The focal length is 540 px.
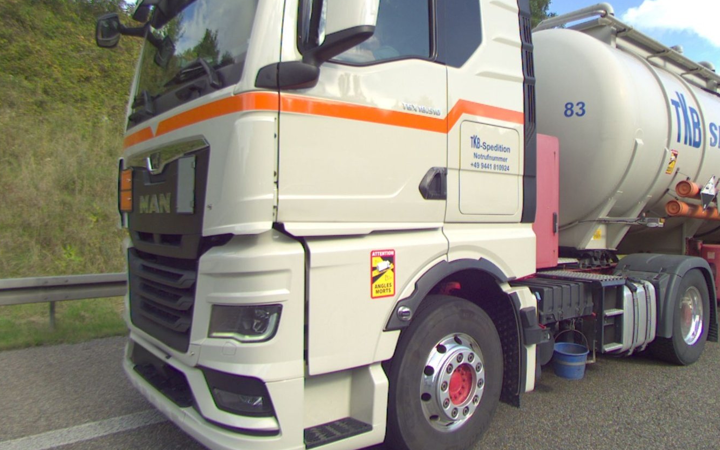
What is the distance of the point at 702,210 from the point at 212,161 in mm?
5438

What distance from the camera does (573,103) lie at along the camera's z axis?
513cm

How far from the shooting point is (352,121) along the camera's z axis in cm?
280

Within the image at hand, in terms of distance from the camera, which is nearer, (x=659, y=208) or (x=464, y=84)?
(x=464, y=84)

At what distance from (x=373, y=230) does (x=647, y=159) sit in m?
3.75

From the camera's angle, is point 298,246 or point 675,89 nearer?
point 298,246

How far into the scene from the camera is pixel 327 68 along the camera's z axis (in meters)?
2.71

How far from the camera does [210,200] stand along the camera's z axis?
274 cm

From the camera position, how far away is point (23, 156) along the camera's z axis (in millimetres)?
12891

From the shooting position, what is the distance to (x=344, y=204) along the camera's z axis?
2.78 m

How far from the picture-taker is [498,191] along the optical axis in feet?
11.5

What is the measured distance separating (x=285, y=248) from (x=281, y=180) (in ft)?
1.04

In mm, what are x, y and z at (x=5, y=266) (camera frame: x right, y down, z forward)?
(-6279, 703, 9916)

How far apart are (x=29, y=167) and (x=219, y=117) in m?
11.9

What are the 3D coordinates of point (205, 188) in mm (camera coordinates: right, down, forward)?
(-804, -183, 2855)

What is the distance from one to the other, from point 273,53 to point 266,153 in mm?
472

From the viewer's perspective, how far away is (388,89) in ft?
9.60

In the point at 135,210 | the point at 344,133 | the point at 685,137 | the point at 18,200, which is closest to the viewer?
the point at 344,133

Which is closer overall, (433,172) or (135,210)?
(433,172)

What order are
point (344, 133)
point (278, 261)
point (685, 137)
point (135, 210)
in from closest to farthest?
1. point (278, 261)
2. point (344, 133)
3. point (135, 210)
4. point (685, 137)

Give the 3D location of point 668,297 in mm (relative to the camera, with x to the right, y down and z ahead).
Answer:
(3001, 685, 5106)

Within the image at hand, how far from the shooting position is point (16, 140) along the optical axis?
43.5ft

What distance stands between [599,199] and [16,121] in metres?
13.7
